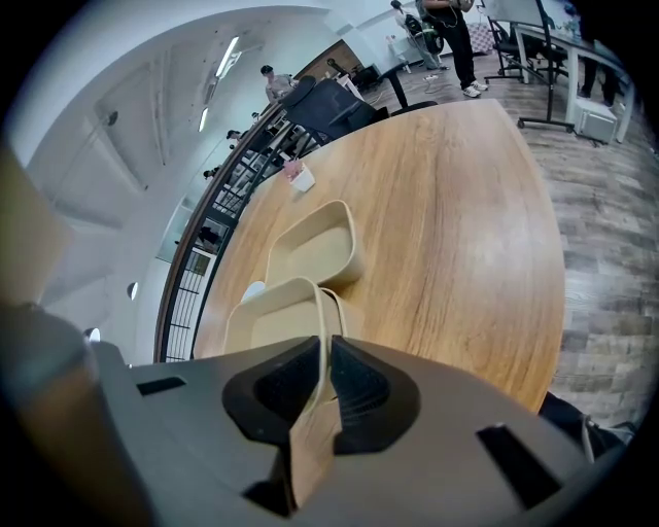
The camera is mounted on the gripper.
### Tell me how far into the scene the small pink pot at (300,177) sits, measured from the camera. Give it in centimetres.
approx. 34.4 cm

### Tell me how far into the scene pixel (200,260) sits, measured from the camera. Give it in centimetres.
approx. 403.5 cm

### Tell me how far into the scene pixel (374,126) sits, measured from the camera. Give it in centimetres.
approx. 31.5 cm

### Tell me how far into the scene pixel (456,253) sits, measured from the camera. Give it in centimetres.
approx. 13.2 cm

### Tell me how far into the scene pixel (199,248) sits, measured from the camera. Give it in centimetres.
approx. 386.6 cm

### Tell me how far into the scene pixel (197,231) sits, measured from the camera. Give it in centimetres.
approx. 68.4 cm

